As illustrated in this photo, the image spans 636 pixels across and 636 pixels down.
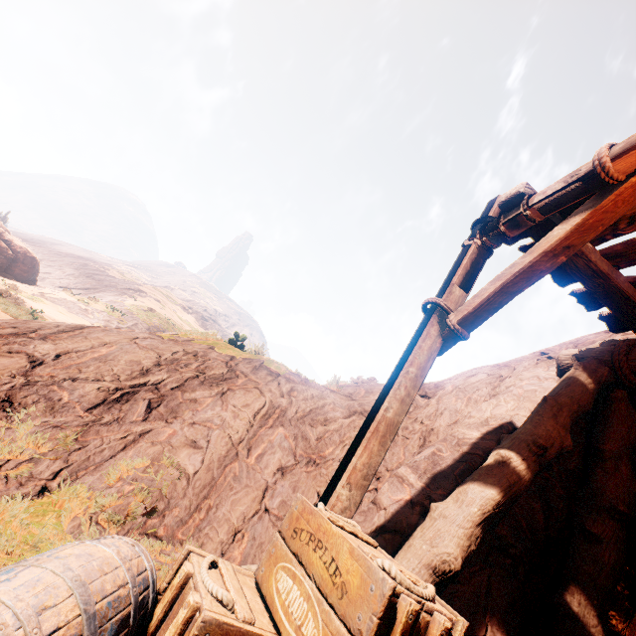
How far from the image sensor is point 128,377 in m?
4.18

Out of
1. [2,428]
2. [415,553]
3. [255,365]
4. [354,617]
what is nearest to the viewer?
[354,617]

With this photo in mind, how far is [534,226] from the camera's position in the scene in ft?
10.5

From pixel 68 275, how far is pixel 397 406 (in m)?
59.3

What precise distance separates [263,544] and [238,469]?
32.9 inches

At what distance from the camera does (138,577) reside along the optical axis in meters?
1.82

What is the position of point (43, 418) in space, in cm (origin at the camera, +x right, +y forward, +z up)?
(-284, 328, -104)

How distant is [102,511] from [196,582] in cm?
149

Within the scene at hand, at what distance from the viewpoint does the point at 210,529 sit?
3.23m

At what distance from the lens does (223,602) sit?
1.80 meters

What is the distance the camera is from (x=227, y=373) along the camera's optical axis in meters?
5.15

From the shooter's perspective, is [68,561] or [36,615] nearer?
[36,615]

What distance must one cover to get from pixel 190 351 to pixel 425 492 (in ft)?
13.2

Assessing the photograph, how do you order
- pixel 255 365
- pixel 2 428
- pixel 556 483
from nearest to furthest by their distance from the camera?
pixel 2 428, pixel 556 483, pixel 255 365

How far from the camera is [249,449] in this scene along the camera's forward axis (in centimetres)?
413

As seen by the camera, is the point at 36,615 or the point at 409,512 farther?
the point at 409,512

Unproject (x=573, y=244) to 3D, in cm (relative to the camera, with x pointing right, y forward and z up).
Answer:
(204, 254, 58)

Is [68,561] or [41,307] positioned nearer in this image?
[68,561]

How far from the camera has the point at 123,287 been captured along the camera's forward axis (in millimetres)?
46219

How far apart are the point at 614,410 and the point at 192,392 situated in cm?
522

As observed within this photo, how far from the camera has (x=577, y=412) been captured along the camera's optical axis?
11.4 ft

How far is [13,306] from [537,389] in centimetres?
2151

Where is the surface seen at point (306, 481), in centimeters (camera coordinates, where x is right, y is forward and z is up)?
(-15, 420, -216)
